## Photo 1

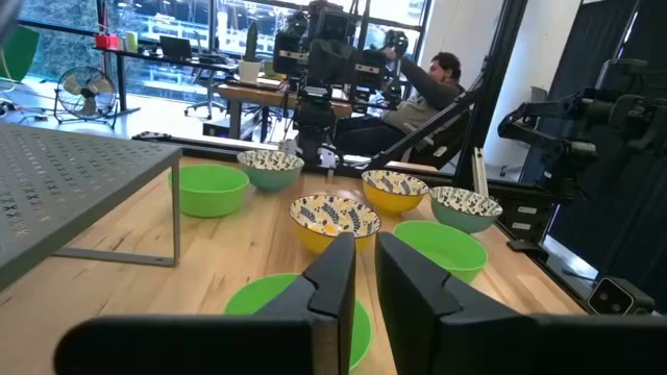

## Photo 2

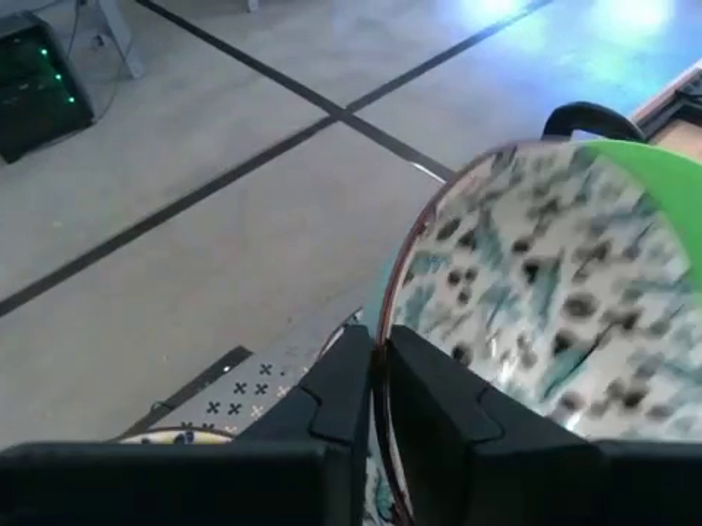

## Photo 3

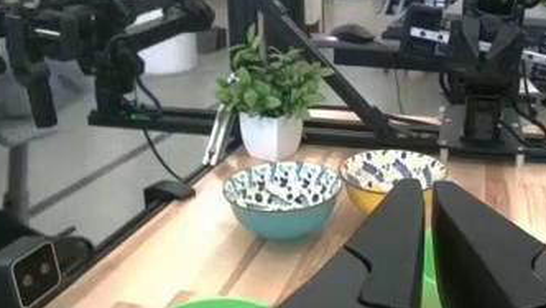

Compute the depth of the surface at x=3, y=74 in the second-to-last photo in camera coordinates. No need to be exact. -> 2082 millimeters
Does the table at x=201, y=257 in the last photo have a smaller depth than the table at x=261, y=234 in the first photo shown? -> No
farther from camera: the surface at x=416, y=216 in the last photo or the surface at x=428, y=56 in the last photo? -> The surface at x=428, y=56 in the last photo
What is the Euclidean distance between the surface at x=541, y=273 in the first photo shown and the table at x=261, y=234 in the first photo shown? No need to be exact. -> 411 millimeters
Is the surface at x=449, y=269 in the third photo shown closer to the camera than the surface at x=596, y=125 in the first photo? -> Yes
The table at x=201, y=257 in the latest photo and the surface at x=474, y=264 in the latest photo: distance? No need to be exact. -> 496 millimeters
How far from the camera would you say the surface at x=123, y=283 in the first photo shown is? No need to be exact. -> 339 millimeters
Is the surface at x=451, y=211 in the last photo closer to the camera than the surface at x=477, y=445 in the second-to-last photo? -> No
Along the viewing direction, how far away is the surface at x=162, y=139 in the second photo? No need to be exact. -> 2239 millimeters
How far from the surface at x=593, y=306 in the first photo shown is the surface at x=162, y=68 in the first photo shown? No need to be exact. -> 4021 millimeters
